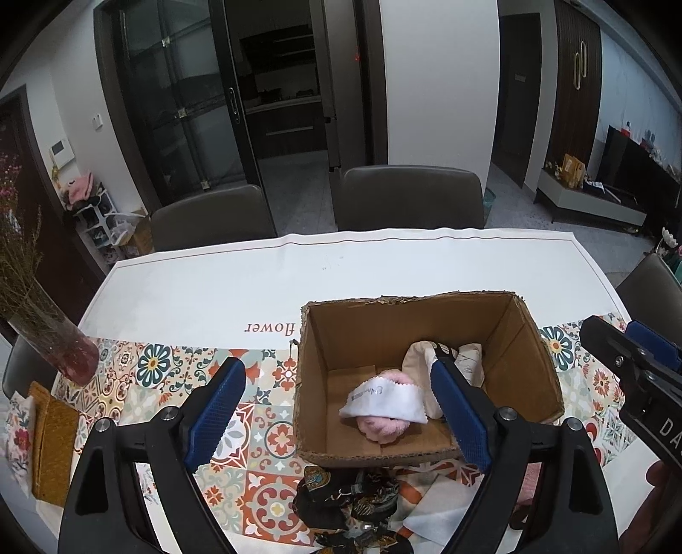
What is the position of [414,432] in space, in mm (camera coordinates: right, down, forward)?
(96, 180, 289)

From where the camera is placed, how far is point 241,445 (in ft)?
0.981

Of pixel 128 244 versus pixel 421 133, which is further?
pixel 128 244

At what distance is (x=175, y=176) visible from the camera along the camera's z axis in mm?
1380

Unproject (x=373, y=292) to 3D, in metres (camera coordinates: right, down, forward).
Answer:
(0.062, 0.005, 0.466)

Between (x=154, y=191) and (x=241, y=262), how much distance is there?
146.0 cm

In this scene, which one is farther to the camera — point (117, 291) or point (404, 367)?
point (117, 291)

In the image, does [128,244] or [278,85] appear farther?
[278,85]

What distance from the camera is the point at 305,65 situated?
2.392 meters

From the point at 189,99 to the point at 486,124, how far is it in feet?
5.283

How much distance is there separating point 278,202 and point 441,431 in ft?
7.416

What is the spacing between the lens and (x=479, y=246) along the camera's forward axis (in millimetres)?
528

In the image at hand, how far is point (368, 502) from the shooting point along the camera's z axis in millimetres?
213

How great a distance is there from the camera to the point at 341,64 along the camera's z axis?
0.991 meters

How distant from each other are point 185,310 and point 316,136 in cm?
308.3

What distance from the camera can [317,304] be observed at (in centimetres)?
25.6

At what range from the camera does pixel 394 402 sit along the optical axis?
270mm
